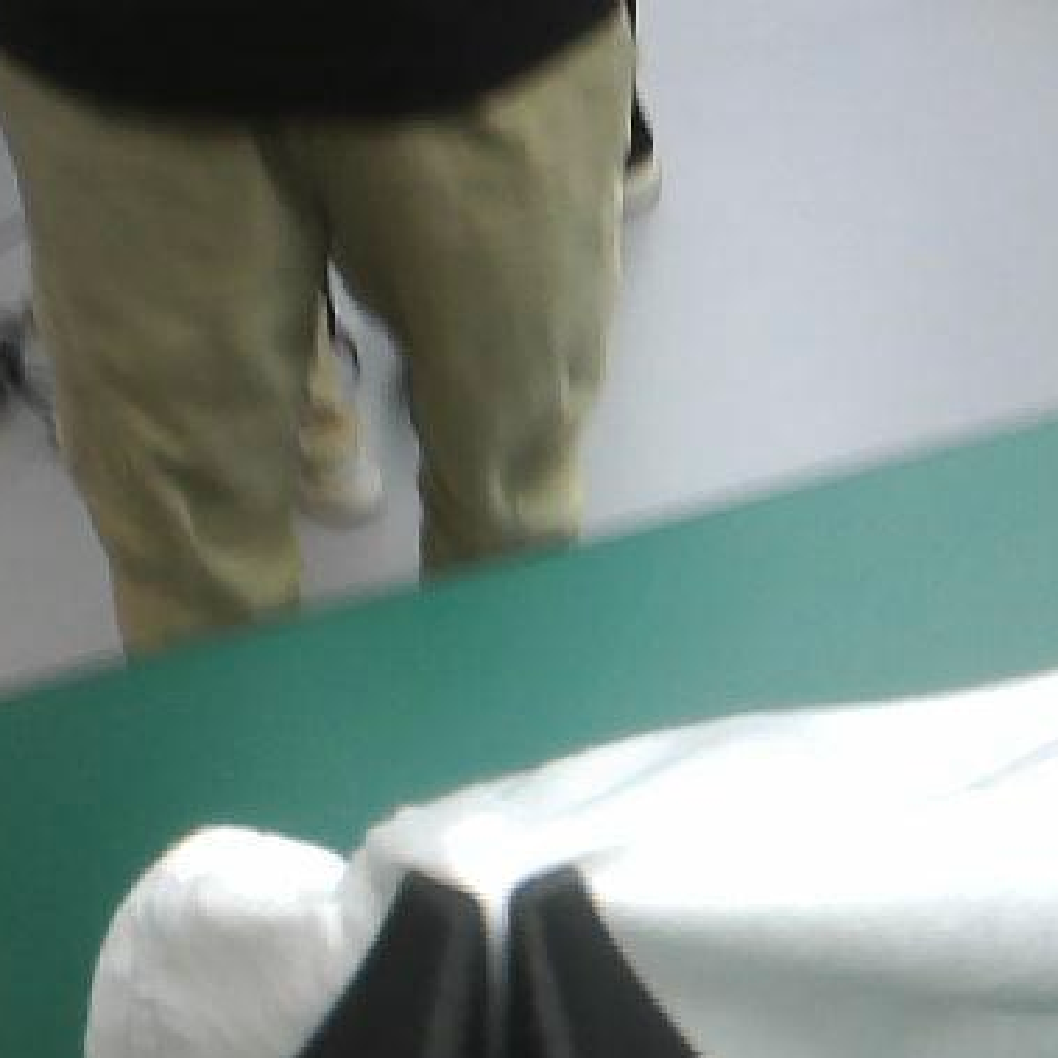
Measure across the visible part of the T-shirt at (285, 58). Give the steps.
Actual size ~ 26.9 cm
Opposite edges: (12, 58), (548, 58)
Size in pixels = 548 - 12 = 536 px
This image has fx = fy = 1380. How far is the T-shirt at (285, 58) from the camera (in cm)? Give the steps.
Distance = focal length * actual size / size in pixels = 1380 * 26.9 / 536 = 69.3 cm
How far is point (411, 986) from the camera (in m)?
0.09
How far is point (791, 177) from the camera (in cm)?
206.1
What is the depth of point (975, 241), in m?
1.93
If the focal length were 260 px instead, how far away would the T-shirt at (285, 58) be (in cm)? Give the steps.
Distance = focal length * actual size / size in pixels = 260 * 26.9 / 536 = 13.0 cm
